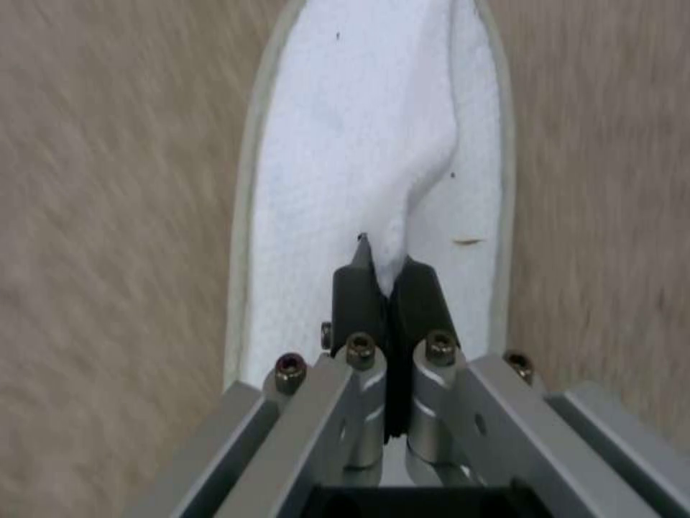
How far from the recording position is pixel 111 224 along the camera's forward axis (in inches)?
6.92

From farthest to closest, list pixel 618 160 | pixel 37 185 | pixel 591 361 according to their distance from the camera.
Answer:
pixel 37 185, pixel 618 160, pixel 591 361

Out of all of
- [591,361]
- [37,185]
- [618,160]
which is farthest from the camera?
[37,185]

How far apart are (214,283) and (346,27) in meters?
0.124

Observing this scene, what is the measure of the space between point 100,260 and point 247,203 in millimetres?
78

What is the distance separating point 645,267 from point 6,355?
286 millimetres

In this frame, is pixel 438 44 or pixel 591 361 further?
pixel 438 44

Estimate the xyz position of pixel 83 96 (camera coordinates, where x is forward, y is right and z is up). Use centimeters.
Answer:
(20.6, -15.9, 7.4)

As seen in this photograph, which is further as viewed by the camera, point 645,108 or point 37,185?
point 37,185

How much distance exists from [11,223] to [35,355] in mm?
64

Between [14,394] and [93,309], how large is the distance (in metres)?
0.042

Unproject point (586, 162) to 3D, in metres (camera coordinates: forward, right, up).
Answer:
(0.158, 0.111, 0.034)

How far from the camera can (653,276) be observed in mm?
140

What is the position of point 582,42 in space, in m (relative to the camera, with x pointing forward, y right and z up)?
(0.179, 0.124, 0.086)

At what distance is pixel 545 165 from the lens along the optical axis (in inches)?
6.30

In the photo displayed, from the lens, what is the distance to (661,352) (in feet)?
0.431

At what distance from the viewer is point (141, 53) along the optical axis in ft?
0.691

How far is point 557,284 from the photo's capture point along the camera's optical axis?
0.145 m

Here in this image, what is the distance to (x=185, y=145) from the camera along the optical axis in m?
0.186

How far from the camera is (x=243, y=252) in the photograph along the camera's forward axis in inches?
6.33

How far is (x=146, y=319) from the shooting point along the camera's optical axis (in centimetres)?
15.8

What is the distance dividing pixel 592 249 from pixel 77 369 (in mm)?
231
